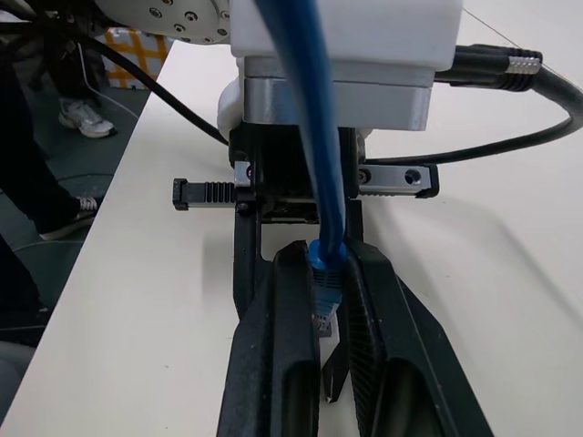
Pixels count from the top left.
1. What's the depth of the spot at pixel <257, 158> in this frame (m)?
0.122 m
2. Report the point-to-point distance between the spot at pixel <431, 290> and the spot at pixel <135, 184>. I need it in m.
0.185 m
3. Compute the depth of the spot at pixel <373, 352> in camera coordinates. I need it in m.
0.062 m
